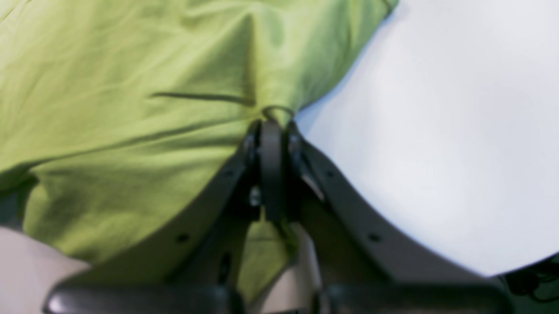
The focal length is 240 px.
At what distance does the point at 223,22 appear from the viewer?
0.466 feet

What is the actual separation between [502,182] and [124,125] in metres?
0.192

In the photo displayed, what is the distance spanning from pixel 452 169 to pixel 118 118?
175 millimetres

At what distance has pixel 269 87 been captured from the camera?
116mm

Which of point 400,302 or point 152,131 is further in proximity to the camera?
point 152,131

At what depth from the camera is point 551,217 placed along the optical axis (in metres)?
0.105

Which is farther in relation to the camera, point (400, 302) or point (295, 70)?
point (295, 70)

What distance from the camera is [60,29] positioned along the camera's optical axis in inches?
6.39

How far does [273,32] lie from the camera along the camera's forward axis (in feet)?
0.411

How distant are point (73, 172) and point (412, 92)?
180 millimetres

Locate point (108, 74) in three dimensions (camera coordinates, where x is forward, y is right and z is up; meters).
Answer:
(0.142, -0.102, 0.050)

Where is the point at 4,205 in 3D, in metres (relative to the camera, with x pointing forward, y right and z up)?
(0.138, -0.163, -0.028)

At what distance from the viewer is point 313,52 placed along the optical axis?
0.120 m

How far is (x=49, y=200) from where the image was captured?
118 millimetres

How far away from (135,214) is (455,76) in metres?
0.179

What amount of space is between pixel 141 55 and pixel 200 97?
0.052 meters

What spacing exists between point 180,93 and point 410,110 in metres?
0.122

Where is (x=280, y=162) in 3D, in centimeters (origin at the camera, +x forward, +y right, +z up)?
(9.5, 0.0, -0.2)

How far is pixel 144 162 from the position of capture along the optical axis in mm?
119

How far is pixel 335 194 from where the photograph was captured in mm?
72

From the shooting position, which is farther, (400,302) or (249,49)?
(249,49)
